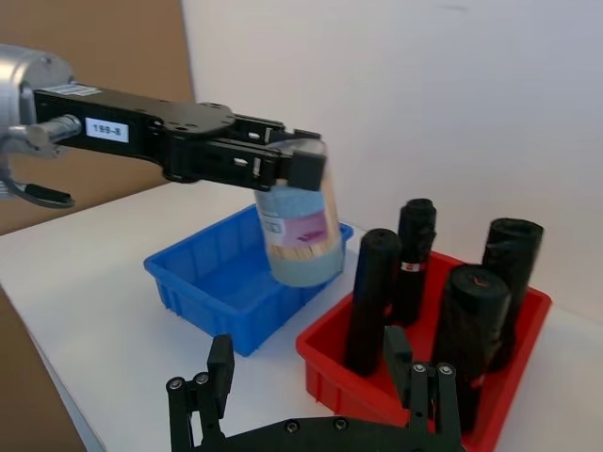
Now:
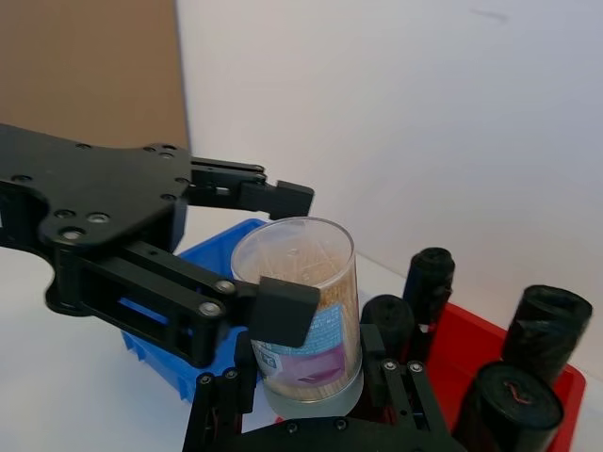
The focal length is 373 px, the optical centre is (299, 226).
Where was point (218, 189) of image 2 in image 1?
[250, 135]
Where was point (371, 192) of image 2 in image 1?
[367, 170]
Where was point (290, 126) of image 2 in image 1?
[292, 119]
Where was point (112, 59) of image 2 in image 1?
[132, 71]
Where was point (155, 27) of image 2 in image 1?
[168, 42]
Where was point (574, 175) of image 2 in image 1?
[534, 135]
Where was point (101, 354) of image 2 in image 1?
[143, 313]
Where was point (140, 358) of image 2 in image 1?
[178, 314]
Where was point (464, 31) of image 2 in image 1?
[434, 23]
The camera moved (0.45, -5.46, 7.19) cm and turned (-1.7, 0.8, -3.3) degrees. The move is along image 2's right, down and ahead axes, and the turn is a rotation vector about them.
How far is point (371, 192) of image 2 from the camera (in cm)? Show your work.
In image 1: (367, 170)
Lens distortion: small
With the camera's turn undone = (367, 170) rotated by (1.7, -0.8, 3.3) degrees = (365, 163)
Disparity in y = 163 - 192 = -29 px
Pixels from centre = 163 - 226 = -63 px
Depth = (focal length * move down - pixels from centre * move ahead) / disparity = (373 * (-5.46) - (-63) * 7.19) / (-29) = (-2036.58 - (-452.97)) / (-29) = -1583.61 / (-29) = 54.6 cm
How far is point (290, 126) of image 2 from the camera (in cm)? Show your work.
In image 1: (292, 119)
Lens distortion: small
With the camera's turn undone = (292, 119) rotated by (1.7, -0.8, 3.3) degrees = (293, 107)
Disparity in y = 107 - 126 = -19 px
Pixels from centre = 107 - 226 = -119 px
Depth = (focal length * move down - pixels from centre * move ahead) / disparity = (373 * (-5.46) - (-119) * 7.19) / (-19) = (-2036.58 - (-855.61)) / (-19) = -1180.97 / (-19) = 62.2 cm
